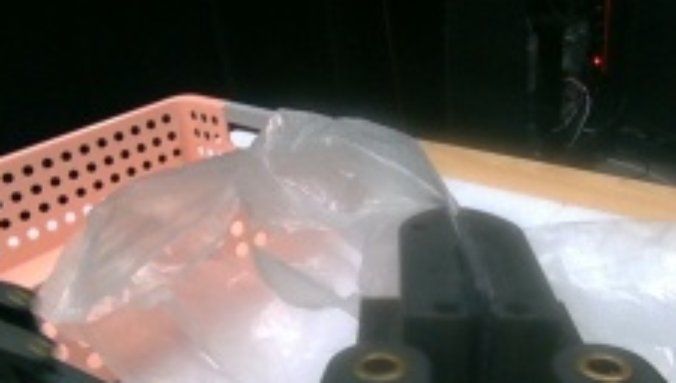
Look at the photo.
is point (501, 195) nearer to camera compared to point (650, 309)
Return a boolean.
False

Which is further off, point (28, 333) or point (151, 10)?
Point (151, 10)

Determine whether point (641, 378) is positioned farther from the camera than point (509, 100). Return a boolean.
False

